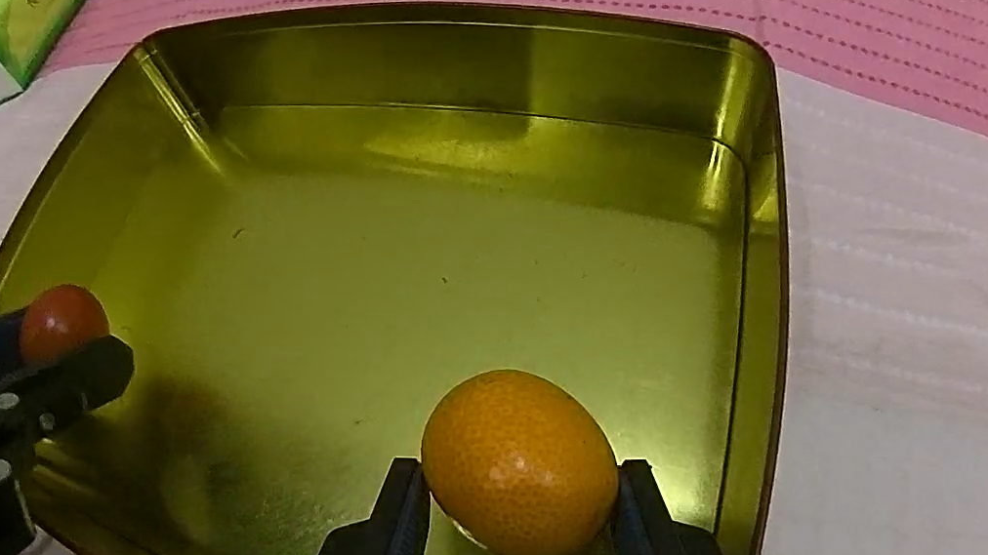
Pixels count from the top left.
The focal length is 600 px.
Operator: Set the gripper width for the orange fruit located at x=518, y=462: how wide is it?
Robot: 3.8cm
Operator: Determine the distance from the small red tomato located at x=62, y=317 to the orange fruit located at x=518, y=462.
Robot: 13.5cm
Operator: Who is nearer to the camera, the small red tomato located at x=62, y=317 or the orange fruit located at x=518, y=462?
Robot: the orange fruit
